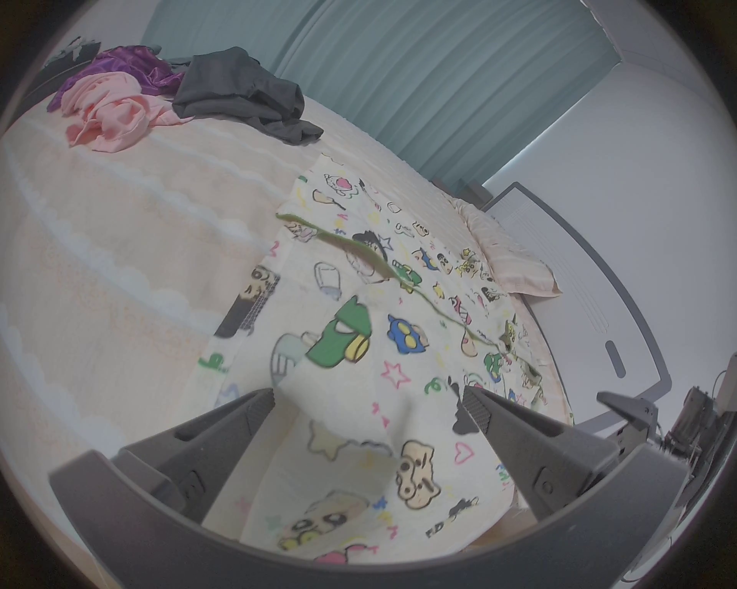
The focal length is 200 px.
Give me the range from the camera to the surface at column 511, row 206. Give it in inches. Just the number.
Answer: 42.9
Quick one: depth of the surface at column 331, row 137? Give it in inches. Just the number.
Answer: 17.0
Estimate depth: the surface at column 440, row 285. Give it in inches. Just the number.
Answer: 10.8
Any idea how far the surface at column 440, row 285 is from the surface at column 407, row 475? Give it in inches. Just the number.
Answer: 9.1
